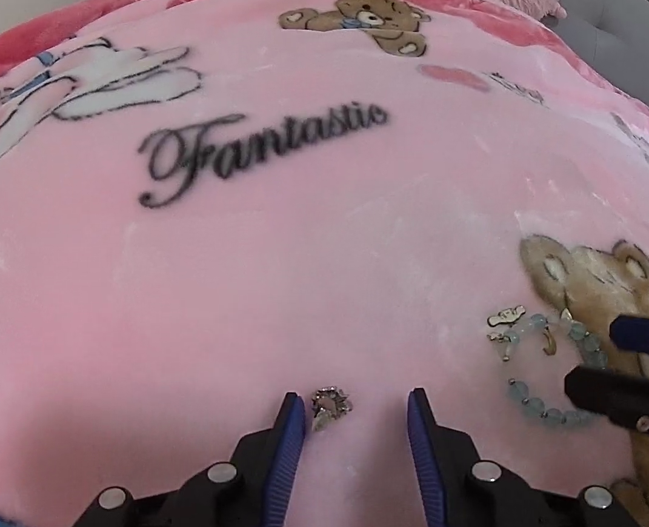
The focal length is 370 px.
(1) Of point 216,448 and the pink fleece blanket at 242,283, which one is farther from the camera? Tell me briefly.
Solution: The pink fleece blanket at 242,283, it's more distant.
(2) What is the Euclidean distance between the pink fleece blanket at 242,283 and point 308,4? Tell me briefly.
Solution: ~475 mm
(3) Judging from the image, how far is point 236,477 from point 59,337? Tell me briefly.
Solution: approx 91 mm
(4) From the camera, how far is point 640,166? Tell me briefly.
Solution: Roughly 305 mm from the viewpoint.
